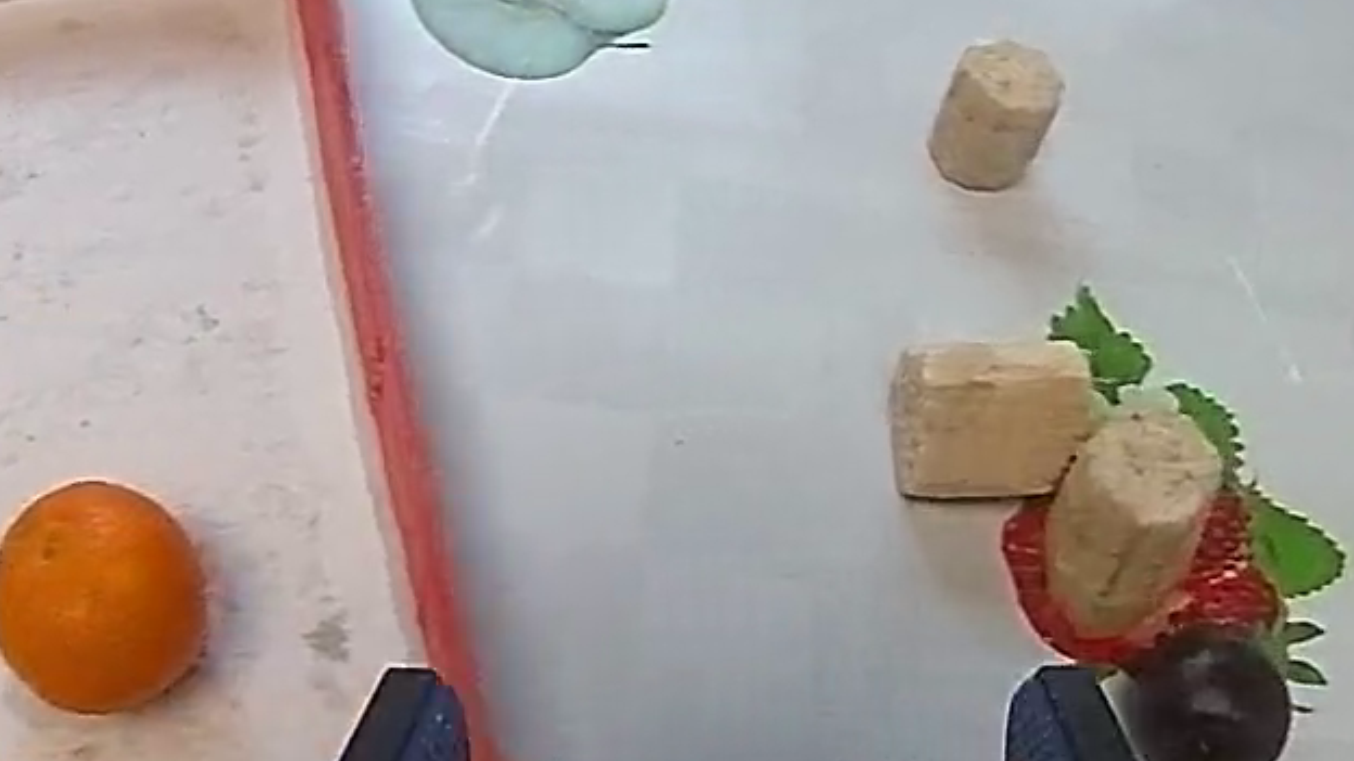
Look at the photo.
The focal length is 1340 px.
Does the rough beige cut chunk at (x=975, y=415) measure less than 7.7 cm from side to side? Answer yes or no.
yes
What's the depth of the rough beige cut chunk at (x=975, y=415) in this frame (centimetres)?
approximately 22.6 cm
